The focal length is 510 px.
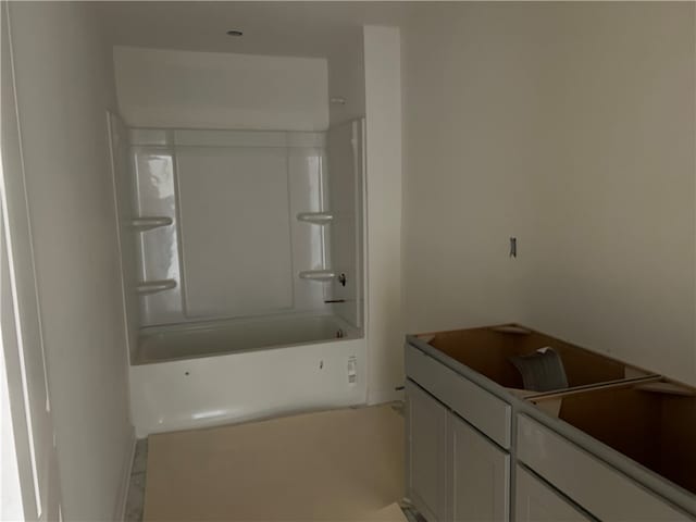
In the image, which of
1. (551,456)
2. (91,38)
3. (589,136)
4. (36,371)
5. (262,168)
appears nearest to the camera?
(36,371)

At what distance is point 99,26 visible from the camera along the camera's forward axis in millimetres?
2865

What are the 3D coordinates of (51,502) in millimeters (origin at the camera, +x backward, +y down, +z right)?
(-1134, 539, -660)

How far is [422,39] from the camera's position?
2.97m

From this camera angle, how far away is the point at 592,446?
1.23 metres

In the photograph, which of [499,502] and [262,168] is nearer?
[499,502]

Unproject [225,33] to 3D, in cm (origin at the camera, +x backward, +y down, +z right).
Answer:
(-323, -144, -78)

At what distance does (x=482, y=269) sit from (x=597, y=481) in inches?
57.5

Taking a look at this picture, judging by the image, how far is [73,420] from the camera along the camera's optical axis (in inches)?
59.8

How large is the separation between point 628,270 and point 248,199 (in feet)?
9.45

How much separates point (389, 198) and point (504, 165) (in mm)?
1046

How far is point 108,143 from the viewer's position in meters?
2.71

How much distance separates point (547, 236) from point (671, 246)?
1.91 feet

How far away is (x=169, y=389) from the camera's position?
3123mm

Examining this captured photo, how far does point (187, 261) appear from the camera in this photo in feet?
12.7

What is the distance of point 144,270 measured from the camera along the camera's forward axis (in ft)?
12.4

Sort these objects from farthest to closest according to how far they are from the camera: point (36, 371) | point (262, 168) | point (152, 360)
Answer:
point (262, 168) → point (152, 360) → point (36, 371)

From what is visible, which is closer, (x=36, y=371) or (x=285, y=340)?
(x=36, y=371)

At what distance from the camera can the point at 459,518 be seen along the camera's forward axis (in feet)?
5.92

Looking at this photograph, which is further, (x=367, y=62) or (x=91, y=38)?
(x=367, y=62)

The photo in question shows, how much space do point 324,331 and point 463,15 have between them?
245cm

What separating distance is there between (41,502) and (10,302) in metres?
0.43

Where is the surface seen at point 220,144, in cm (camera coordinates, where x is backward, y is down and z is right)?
(-387, -89, -97)
